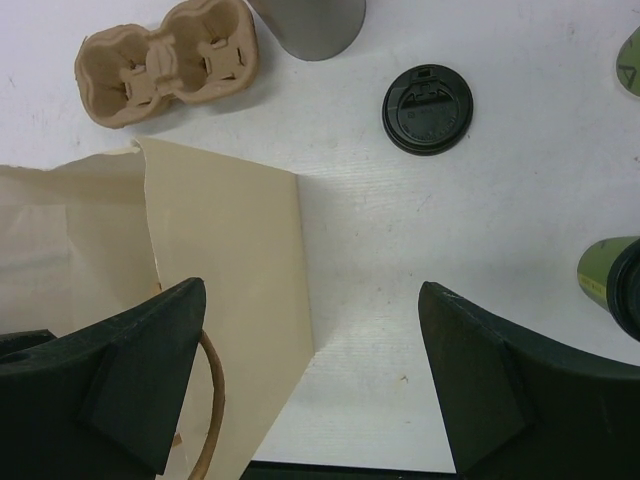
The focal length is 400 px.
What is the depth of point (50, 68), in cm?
51.0
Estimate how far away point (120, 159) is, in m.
0.206
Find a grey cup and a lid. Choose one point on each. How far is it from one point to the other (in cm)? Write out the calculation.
Grey cup: at (310, 25), depth ~ 35.7 cm
Lid: at (428, 108), depth ~ 38.9 cm
Offset across the image ~ 13.4 cm
Depth offset = 38.9 - 35.7 = 3.2 cm
Straight-line distance = sqrt(offset across the image**2 + depth offset**2) = sqrt(13.4**2 + 3.2**2) = 13.8 cm
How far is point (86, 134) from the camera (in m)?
0.505
